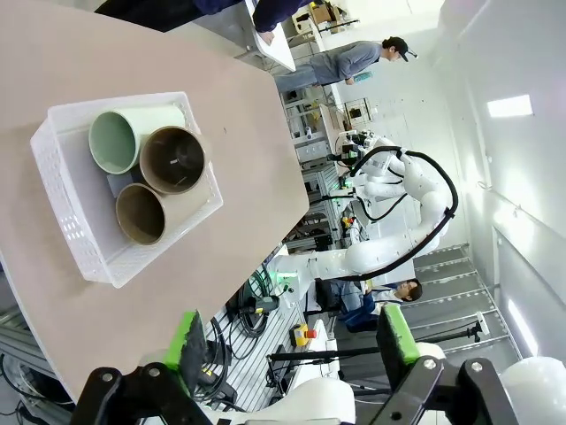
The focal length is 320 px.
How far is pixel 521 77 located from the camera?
6.844 ft

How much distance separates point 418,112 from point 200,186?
476.9 centimetres

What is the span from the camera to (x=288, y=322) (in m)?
1.28

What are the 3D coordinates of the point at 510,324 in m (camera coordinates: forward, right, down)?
(2.964, 2.798, 1.253)

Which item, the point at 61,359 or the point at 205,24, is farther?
the point at 205,24

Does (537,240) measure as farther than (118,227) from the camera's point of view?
Yes

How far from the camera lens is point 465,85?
341.8 cm

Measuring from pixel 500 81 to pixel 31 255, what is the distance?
368.3 cm

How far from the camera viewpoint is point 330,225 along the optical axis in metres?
2.81

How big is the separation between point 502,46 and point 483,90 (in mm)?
807

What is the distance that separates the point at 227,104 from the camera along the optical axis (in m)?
1.01

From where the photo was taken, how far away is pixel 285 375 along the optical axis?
1.12 metres

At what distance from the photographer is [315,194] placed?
2.84m

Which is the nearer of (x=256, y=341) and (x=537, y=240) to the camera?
(x=256, y=341)

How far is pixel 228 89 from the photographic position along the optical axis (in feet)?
3.43

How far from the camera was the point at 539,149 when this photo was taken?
2099mm

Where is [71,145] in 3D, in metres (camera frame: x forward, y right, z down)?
(0.378, -0.287, -0.103)

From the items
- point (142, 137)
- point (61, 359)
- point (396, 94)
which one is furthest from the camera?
point (396, 94)

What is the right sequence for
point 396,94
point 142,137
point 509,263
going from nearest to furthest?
point 142,137 → point 509,263 → point 396,94

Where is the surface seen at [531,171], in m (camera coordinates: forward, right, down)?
(2.332, 2.422, -0.455)

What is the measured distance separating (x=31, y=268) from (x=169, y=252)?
0.29m

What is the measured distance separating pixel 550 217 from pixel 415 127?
277.8cm

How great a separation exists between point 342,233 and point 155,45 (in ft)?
8.11
